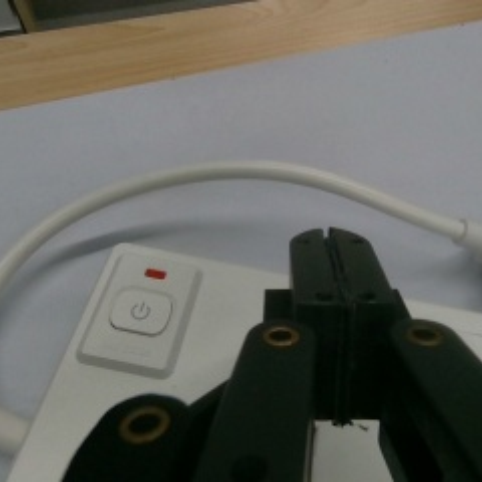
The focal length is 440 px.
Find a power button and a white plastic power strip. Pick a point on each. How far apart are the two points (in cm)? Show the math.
Power button: pixel (141, 310), depth ~ 13.6 cm
White plastic power strip: pixel (175, 306), depth ~ 13.9 cm
Offset across the image ~ 1.0 cm
Depth offset = 13.9 - 13.6 = 0.3 cm
Straight-line distance = sqrt(offset across the image**2 + depth offset**2) = sqrt(1.0**2 + 0.3**2) = 1.0 cm
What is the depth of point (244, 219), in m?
0.194
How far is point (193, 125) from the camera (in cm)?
22.2
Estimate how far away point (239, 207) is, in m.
0.197
